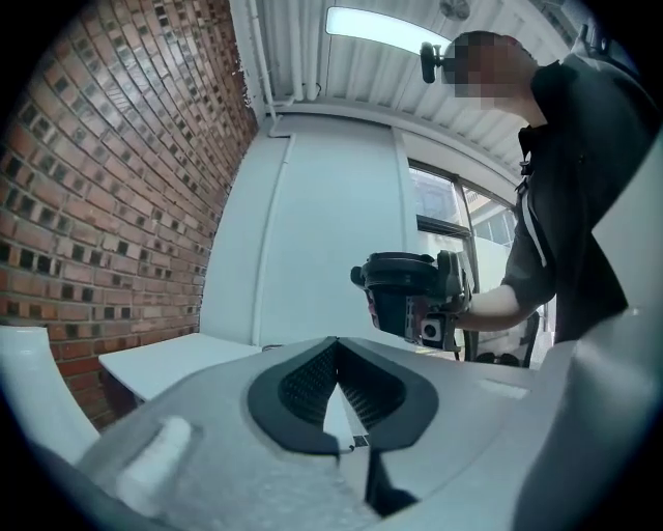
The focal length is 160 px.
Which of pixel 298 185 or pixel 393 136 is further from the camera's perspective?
pixel 393 136

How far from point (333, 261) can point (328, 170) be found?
695 millimetres

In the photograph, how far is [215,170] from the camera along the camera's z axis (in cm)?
76.5

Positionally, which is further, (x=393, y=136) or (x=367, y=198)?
(x=393, y=136)

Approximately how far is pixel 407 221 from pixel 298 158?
950 millimetres

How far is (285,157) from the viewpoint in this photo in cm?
104.9

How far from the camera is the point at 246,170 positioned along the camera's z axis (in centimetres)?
102.2

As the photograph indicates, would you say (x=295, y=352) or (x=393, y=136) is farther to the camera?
(x=393, y=136)

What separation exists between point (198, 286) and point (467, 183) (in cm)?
305.6

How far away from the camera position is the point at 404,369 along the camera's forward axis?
0.063m

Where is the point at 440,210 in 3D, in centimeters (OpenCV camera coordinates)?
(118.1, -57.1, 151.4)

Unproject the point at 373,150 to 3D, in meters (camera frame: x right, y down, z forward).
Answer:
(0.332, -0.953, 1.173)

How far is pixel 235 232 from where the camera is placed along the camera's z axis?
35.95 inches

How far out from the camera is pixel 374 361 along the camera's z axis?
2.90 inches

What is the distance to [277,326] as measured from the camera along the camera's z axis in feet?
2.710

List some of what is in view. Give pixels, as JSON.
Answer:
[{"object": "window", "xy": [440, 222]}]

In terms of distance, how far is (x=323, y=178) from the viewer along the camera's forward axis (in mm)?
1054

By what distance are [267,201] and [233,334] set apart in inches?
34.24
